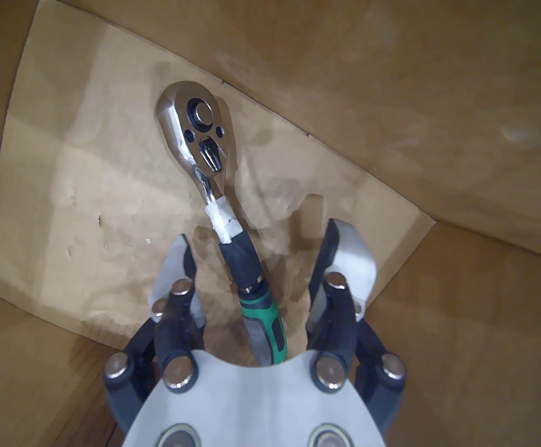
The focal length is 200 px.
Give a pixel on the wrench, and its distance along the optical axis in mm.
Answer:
[203,136], 103 mm

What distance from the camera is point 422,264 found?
0.14 m

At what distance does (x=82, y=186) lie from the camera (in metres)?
0.13

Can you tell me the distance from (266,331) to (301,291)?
0.04 meters

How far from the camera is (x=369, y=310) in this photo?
16.5cm

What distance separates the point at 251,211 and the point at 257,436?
0.357 feet

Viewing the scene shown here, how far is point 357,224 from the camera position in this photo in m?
0.15

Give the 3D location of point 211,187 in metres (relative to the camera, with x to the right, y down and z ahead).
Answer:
(-0.030, -0.019, 0.112)

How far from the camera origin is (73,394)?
132mm

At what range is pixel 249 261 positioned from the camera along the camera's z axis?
0.13m

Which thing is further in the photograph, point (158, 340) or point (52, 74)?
point (52, 74)

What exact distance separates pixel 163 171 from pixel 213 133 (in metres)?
0.04

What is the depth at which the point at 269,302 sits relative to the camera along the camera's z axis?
136 millimetres

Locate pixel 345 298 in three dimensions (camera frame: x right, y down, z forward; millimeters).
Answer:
(31, 30, 80)

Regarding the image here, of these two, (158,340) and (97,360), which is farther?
(97,360)

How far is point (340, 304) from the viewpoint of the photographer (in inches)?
3.06

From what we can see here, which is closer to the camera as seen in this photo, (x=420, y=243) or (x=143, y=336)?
(x=143, y=336)

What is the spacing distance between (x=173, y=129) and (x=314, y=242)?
112 mm
